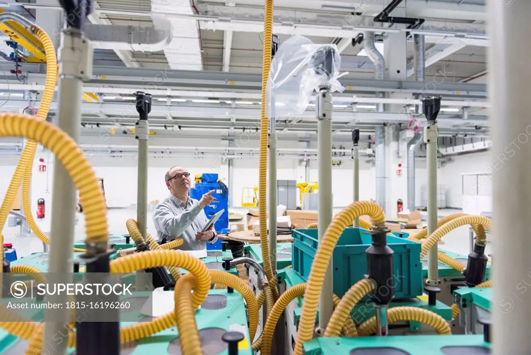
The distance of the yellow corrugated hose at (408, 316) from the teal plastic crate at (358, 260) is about 33.8 cm.
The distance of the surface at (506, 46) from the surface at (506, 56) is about 3.0 cm.
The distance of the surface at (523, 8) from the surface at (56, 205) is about 155.6 cm.
